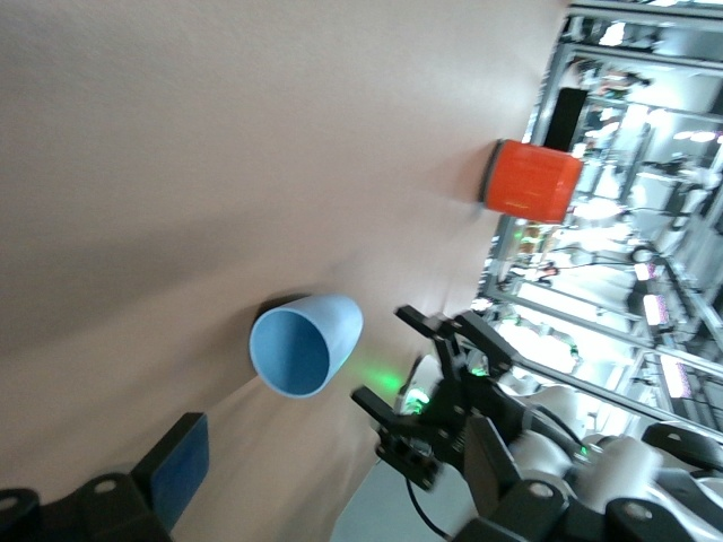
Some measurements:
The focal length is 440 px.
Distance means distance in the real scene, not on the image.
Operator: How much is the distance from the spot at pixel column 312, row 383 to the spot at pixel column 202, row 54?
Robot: Roughly 0.265 meters.
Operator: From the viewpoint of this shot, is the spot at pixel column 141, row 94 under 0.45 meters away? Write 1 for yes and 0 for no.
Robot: 1
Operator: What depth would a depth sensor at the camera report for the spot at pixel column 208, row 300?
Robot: Roughly 0.315 meters.
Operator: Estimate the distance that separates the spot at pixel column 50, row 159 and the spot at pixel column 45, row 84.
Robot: Roughly 0.031 meters.
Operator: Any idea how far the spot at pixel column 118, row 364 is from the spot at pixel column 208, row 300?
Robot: Roughly 0.074 meters.
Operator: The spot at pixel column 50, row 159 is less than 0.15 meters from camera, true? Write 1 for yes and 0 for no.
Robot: 0
